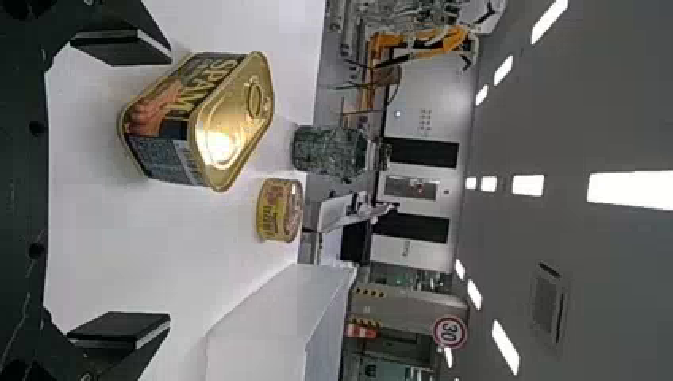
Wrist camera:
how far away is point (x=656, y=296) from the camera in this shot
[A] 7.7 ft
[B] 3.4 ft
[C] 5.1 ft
[A] 7.7 ft
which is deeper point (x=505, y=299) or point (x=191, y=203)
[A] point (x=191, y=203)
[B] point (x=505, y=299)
[B] point (x=505, y=299)
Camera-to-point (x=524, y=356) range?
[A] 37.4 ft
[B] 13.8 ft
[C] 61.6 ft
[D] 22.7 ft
[B] 13.8 ft
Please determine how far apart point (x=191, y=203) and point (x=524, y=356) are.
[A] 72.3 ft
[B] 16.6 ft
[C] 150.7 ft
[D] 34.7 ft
[B] 16.6 ft
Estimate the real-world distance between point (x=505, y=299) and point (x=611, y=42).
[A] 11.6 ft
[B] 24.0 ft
[A] 11.6 ft
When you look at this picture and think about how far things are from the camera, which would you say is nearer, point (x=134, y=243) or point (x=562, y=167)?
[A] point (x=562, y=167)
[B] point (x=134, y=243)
[B] point (x=134, y=243)
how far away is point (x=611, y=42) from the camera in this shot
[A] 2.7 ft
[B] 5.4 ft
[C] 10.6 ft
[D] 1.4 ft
[C] 10.6 ft
